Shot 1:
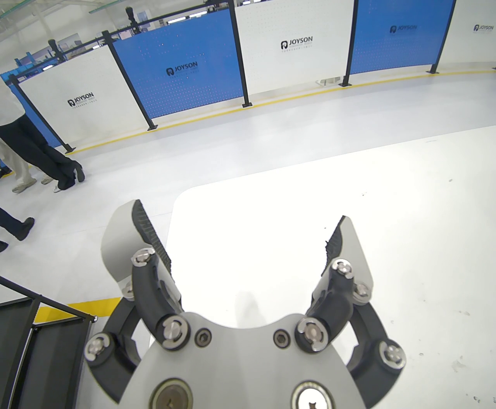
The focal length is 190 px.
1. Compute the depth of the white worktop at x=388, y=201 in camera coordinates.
0.33 m
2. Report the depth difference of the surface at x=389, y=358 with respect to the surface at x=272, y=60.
-2.08 m
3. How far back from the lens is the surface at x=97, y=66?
2.05 m
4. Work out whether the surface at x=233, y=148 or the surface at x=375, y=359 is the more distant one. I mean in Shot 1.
the surface at x=233, y=148
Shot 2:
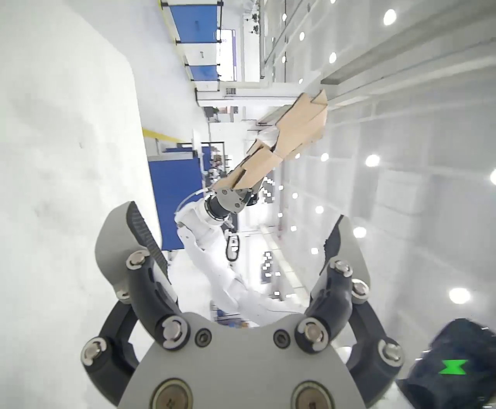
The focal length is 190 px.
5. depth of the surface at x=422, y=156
3.63 m
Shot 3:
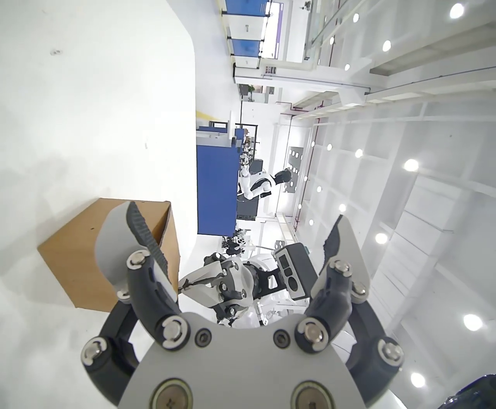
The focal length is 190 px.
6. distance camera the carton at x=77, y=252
0.14 m
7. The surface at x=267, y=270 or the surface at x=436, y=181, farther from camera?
the surface at x=436, y=181
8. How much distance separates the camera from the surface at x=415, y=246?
3.91 m
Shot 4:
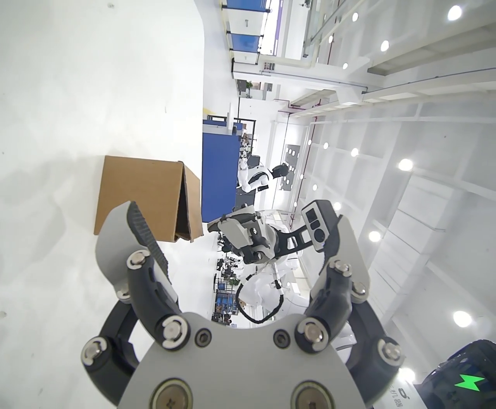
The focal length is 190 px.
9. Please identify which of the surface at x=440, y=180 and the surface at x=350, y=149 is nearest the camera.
the surface at x=440, y=180
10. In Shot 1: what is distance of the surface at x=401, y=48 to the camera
2.11 m
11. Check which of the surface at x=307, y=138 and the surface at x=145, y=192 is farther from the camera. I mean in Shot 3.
the surface at x=307, y=138
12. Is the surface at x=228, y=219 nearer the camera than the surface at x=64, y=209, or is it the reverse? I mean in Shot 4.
the surface at x=64, y=209
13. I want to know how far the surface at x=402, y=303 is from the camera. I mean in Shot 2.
4.03 m
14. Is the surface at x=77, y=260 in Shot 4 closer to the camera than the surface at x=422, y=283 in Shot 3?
yes
